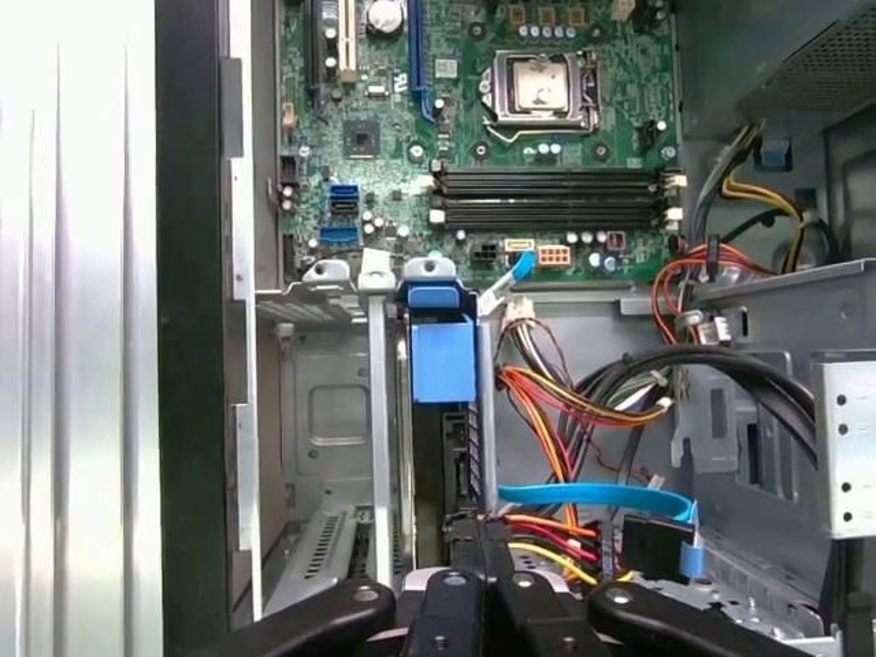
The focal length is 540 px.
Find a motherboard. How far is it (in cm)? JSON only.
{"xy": [479, 133], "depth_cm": 33.4}
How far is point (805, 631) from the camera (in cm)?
19.9
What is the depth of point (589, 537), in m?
0.18
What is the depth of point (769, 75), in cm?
27.6
